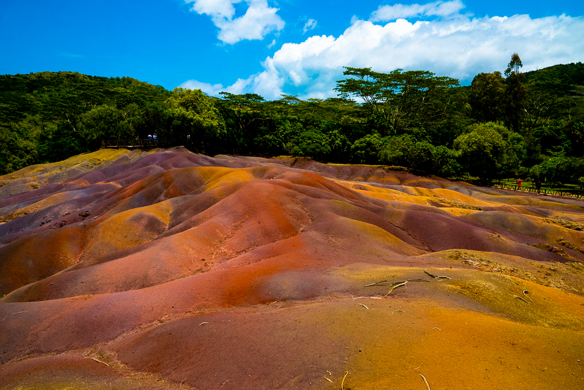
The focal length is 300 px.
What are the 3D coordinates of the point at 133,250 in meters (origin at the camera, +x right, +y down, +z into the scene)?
(-10.76, 3.77, 20.28)

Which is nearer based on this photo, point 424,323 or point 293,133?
point 424,323

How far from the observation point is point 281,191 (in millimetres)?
26391

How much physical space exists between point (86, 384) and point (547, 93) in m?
108

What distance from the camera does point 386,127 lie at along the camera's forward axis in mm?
69750

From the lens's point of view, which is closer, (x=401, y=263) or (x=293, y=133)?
(x=401, y=263)

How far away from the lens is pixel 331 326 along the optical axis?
30.5ft

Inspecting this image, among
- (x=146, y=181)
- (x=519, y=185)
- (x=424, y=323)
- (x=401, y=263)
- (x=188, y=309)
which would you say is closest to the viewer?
(x=424, y=323)

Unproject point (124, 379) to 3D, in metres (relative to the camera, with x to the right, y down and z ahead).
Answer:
(-4.58, 5.05, 8.19)

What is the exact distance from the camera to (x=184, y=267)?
57.8ft

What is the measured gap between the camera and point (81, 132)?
67.1 m

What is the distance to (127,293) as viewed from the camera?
1431cm

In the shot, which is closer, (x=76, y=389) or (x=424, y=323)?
(x=76, y=389)

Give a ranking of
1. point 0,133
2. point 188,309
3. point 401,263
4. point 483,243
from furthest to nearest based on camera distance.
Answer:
point 0,133, point 483,243, point 401,263, point 188,309

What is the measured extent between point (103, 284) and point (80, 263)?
17.5 ft

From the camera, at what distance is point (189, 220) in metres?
23.9

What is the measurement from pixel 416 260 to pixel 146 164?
4858 centimetres

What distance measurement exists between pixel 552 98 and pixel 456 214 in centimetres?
7591

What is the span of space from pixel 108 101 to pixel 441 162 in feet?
267

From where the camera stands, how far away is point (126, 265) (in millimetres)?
17422

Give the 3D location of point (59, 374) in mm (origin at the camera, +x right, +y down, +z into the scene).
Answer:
(-6524, 5023, 8383)

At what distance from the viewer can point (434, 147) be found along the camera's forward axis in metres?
56.1

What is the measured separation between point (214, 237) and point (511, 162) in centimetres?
5766
